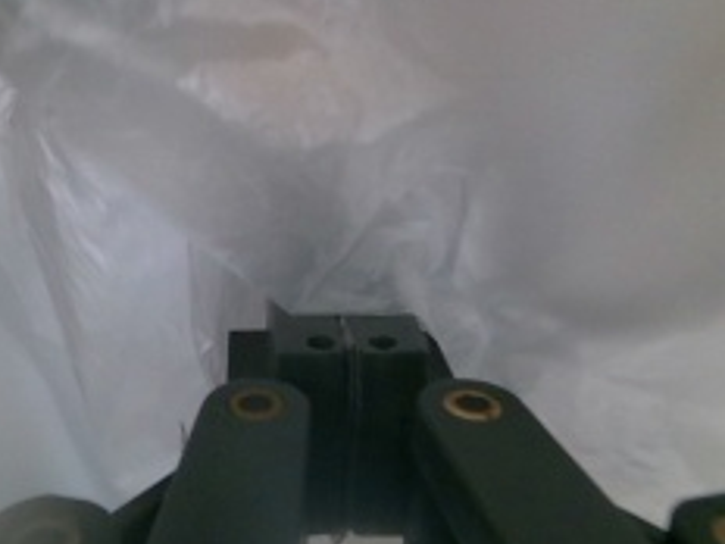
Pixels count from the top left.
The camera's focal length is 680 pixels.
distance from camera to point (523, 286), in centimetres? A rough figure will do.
about 21 cm

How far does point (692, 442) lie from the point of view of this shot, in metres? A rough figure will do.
about 0.19 m

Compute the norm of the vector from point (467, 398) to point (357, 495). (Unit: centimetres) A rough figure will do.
about 2 cm

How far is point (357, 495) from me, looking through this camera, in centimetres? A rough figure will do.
about 8 cm

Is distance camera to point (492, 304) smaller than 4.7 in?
no

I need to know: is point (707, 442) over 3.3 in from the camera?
yes

